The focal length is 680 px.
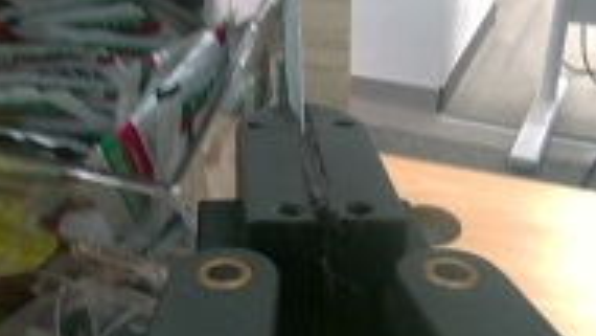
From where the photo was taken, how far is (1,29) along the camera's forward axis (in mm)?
275

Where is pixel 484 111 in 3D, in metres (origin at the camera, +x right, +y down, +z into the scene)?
(0.521, -0.162, 1.972)

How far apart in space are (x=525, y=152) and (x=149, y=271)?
1600 mm

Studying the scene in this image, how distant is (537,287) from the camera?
453 millimetres

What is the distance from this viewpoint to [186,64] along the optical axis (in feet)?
0.732

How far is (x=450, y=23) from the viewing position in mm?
1915

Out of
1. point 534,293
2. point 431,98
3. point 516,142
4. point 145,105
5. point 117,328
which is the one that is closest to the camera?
point 145,105

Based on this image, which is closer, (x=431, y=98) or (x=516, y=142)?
(x=516, y=142)

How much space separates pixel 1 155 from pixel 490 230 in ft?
1.214

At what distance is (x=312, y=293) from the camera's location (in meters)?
0.082

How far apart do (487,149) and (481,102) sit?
9.95 inches

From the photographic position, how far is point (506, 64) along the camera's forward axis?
2231mm

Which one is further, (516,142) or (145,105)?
(516,142)

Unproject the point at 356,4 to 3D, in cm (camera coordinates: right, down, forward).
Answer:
(16.0, -46.2, 192.2)

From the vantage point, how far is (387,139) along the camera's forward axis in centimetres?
186.6

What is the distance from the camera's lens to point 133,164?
0.214 m

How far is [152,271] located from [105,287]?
0.065 metres

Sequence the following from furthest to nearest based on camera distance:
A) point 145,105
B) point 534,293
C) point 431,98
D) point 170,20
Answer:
point 431,98 > point 534,293 > point 170,20 > point 145,105

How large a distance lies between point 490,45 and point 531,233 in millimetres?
1987

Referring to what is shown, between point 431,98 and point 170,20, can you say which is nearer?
point 170,20

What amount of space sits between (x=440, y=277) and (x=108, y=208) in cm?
20.3

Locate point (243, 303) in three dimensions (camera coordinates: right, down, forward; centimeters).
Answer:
(-0.5, 1.2, 6.3)

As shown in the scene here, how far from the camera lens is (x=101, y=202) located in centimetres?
25.3
